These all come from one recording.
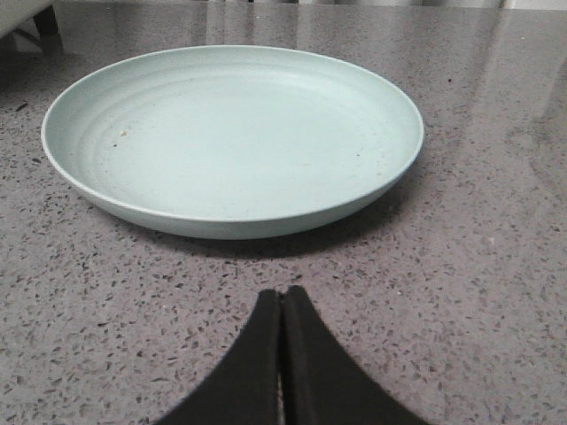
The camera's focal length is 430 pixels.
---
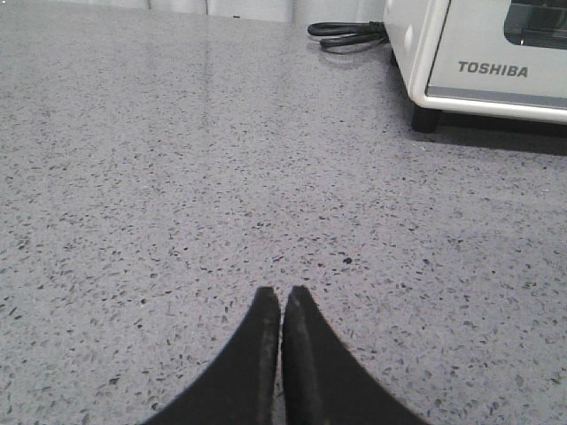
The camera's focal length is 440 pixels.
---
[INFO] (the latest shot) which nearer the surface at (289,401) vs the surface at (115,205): The surface at (289,401).
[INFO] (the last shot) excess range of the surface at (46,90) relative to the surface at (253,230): 5.1in.
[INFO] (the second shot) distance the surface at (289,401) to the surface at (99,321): 3.8in.
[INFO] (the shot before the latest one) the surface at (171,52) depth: 12.1in.
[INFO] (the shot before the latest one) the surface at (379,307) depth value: 6.8in.
